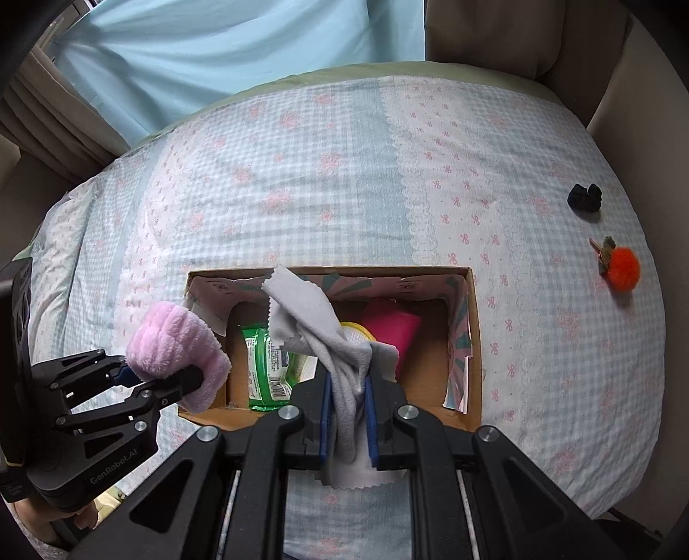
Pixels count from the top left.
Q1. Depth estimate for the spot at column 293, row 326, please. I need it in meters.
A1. 0.126 metres

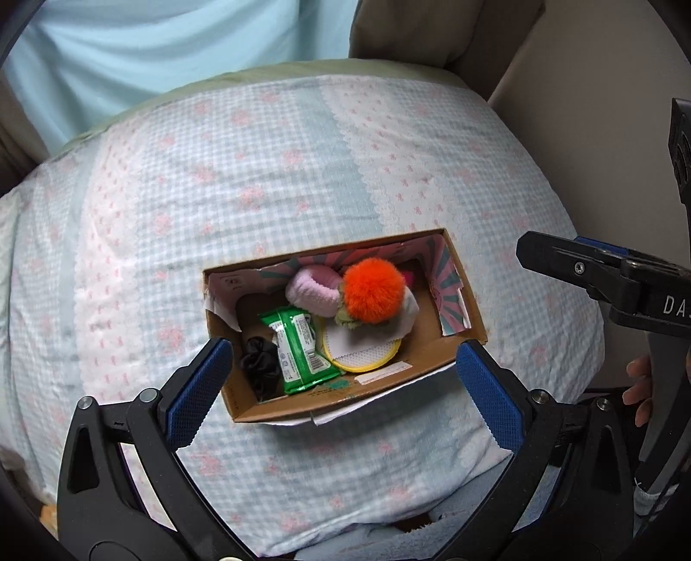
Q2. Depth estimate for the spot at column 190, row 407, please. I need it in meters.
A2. 0.073 metres

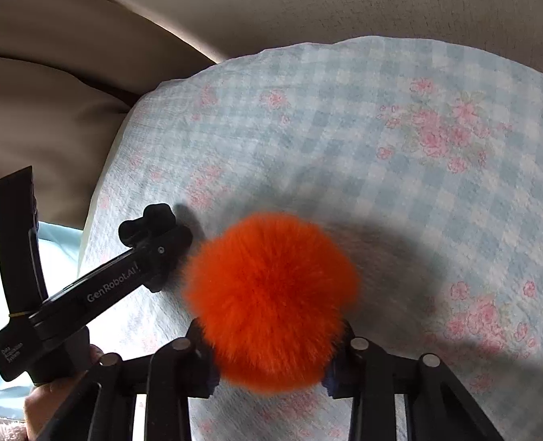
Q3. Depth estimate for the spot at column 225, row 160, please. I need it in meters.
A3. 0.174 metres

